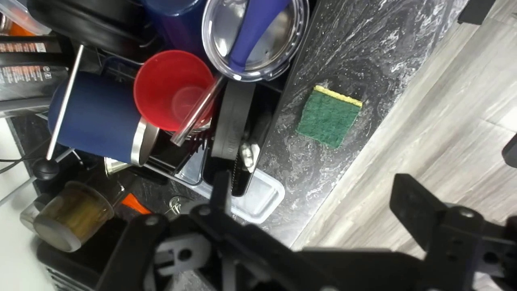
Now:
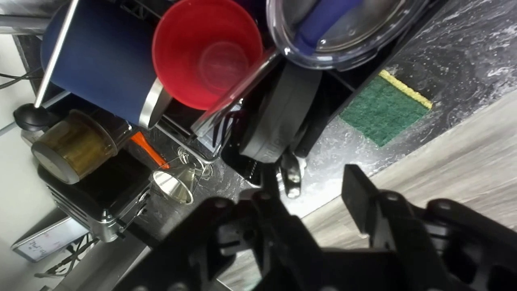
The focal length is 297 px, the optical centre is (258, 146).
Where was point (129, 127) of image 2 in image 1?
[122, 189]
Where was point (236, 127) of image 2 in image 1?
[208, 143]
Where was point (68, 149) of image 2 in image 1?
[68, 216]
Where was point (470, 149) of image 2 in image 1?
[442, 152]
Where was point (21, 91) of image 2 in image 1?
[18, 175]
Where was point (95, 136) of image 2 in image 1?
[92, 201]
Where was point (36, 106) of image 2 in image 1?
[48, 158]
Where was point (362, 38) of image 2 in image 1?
[276, 56]
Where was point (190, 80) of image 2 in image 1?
[166, 117]
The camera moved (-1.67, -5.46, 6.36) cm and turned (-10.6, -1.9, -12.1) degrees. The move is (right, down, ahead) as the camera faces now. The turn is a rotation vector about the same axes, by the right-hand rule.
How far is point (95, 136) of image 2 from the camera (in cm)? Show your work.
In image 1: (92, 201)
Lens distortion: small
Without the rotation = (92, 201) rotated by (10.6, 1.9, 12.1) degrees = (104, 111)
Parallax in y = 111 - 136 = -25 px
Pixels from centre = 111 - 146 = -35 px
Depth = (focal length * move down - pixels from centre * move ahead) / parallax = (297 * (-5.46) - (-35) * 6.36) / (-25) = (-1621.62 - (-222.6)) / (-25) = -1399.02 / (-25) = 56.0 cm
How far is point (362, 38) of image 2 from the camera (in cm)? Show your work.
In image 1: (276, 56)
Lens distortion: small
Without the rotation = (276, 56) rotated by (10.6, 1.9, 12.1) degrees = (314, -1)
Parallax in x = 314 - 362 = -48 px
Pixels from centre = 314 - 258 = 56 px
Depth = (focal length * move right - pixels from centre * move ahead) / parallax = (297 * (-1.67) - 56 * 6.36) / (-48) = (-495.99 - 356.16) / (-48) = -852.15 / (-48) = 17.8 cm
